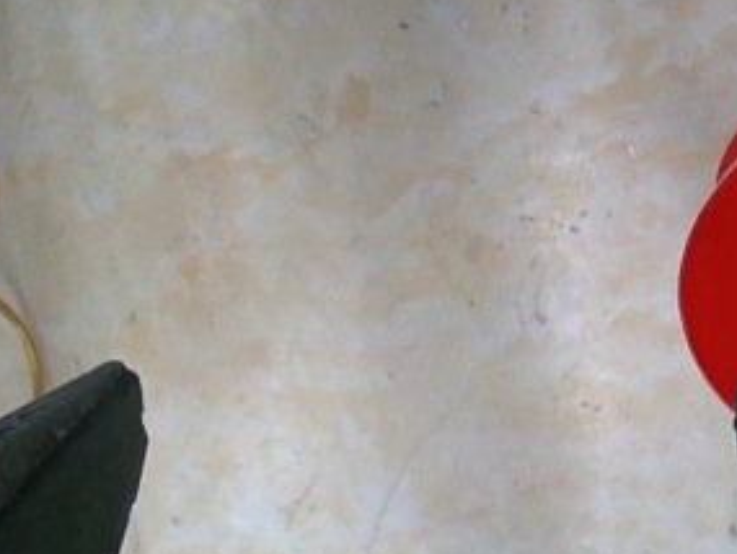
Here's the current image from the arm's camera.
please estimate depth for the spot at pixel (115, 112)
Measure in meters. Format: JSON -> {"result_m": 0.475}
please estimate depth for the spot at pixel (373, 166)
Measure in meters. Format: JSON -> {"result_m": 0.435}
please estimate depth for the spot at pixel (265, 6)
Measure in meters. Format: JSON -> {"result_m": 0.438}
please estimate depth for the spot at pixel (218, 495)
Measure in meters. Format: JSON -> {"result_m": 0.496}
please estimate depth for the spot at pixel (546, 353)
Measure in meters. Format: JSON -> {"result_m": 0.423}
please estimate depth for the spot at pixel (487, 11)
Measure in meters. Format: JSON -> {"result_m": 0.404}
